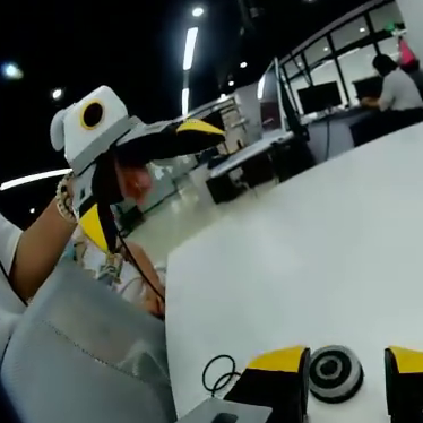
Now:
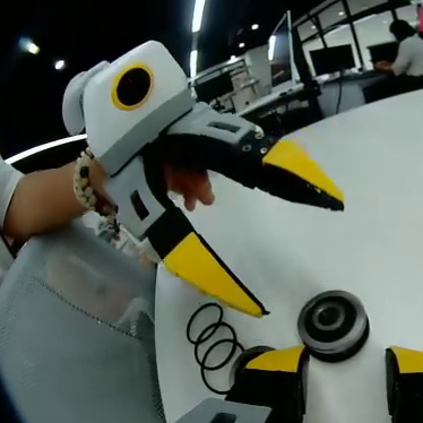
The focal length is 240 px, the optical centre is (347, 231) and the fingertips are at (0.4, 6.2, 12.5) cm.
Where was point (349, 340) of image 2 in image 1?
[347, 384]
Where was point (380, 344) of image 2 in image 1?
[375, 383]
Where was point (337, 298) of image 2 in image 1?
[335, 352]
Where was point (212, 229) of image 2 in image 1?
[214, 277]
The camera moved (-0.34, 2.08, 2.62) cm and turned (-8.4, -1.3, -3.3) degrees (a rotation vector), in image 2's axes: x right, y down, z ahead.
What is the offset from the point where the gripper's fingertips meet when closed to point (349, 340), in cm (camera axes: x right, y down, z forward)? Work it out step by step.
Same point in image 1: (347, 384)
Lens distortion: too large to triangulate
Depth by eye ≈ 11.9 cm
Right of the camera ≈ 0.1 cm
Down from the camera ≈ 5.8 cm
From the fingertips = (right, down, depth) - fingertips = (0.1, 5.8, 11.9) - (0.4, 6.2, 12.5) = (-0.3, -0.4, -0.6) cm
Between the fingers? yes
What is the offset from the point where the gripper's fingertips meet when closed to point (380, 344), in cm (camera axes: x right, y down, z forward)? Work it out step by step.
Same point in image 1: (375, 383)
Lens distortion: too large to triangulate
Depth by eye ≈ 13.1 cm
Right of the camera ≈ 2.0 cm
Down from the camera ≈ 6.8 cm
From the fingertips = (right, down, depth) - fingertips = (2.0, 6.8, 13.1) - (0.4, 6.2, 12.5) = (1.6, 0.6, 0.6) cm
Between the fingers? maybe
